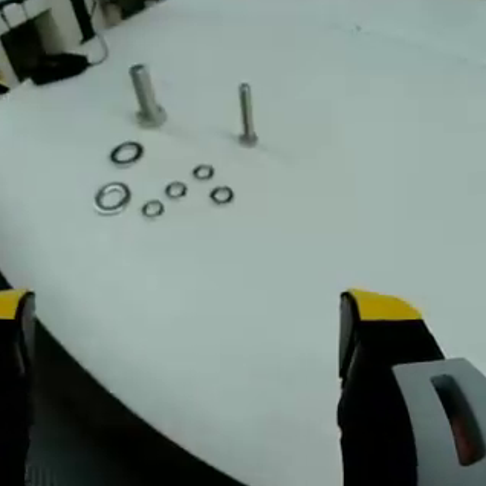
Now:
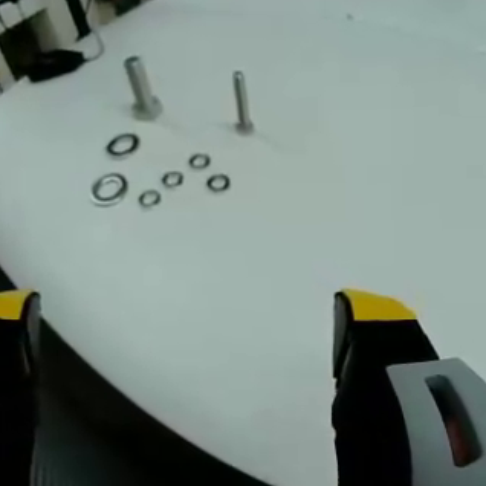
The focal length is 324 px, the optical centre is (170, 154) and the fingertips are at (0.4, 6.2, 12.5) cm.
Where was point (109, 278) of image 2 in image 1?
[110, 289]
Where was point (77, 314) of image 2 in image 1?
[75, 317]
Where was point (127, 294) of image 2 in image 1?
[128, 305]
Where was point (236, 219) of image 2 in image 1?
[238, 231]
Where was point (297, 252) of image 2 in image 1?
[299, 267]
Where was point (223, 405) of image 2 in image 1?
[222, 414]
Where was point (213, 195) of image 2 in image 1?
[217, 207]
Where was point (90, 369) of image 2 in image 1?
[89, 378]
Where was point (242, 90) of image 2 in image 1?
[247, 102]
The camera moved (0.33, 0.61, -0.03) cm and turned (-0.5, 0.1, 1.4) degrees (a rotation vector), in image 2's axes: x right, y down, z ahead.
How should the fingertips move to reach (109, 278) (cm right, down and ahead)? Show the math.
Match in image 1: (110, 289)
Lens distortion: too large to triangulate
Depth by eye ≈ 21.8 cm
Right of the camera ≈ -4.4 cm
Down from the camera ≈ 9.0 cm
From the fingertips = (right, down, depth) - fingertips = (-4.4, 9.0, 21.8) - (0.4, 6.2, 12.5) = (-4.8, 2.8, 9.3) cm
Is that point where the fingertips would close? no
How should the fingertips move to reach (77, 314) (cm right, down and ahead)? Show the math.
Match in image 1: (75, 317)
Lens distortion: too large to triangulate
Depth by eye ≈ 20.0 cm
Right of the camera ≈ -6.5 cm
Down from the camera ≈ 11.2 cm
From the fingertips = (right, down, depth) - fingertips = (-6.5, 11.2, 20.0) - (0.4, 6.2, 12.5) = (-6.9, 5.0, 7.5) cm
Is that point where the fingertips would close? no
